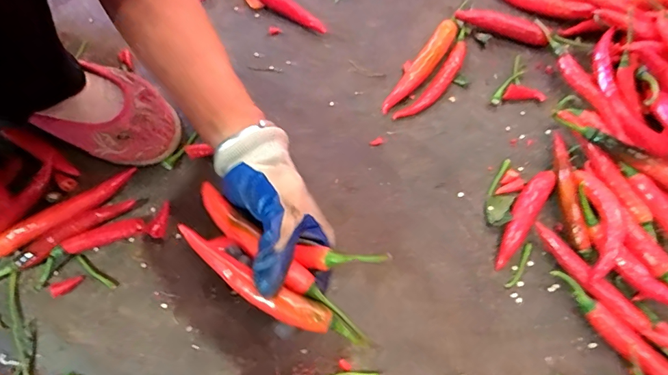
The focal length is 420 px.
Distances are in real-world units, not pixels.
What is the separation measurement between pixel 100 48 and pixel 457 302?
0.500 m

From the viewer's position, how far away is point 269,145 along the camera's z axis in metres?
0.344

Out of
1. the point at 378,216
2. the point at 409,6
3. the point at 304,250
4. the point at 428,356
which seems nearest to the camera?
the point at 304,250

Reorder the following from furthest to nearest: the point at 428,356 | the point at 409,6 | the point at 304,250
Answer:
the point at 409,6
the point at 428,356
the point at 304,250

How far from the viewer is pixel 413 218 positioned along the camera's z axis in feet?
1.368

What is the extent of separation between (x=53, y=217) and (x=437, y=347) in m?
0.380

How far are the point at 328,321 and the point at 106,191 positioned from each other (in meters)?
0.277

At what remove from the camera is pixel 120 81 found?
0.441 metres

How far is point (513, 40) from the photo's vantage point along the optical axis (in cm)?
48.8

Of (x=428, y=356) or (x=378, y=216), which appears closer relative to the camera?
(x=428, y=356)

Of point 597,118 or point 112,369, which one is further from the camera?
point 597,118

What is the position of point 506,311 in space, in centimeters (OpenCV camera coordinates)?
(15.6, 11.2, 38.0)

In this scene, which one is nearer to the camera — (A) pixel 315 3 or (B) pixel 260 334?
(B) pixel 260 334

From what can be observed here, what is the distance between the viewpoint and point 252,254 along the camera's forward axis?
31.0 centimetres

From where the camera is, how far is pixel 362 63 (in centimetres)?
48.6

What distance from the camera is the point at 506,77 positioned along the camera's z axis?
18.69 inches

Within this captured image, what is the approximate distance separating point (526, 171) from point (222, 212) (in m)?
0.301

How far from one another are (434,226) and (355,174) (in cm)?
9.5

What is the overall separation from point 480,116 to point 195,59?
29.5cm

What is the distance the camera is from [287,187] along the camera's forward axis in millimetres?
319

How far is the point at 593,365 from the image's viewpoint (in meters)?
0.359

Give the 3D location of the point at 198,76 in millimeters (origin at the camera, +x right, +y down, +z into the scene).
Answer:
(-110, -90, 342)

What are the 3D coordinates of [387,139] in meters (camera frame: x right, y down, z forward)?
(0.057, -0.051, 0.447)
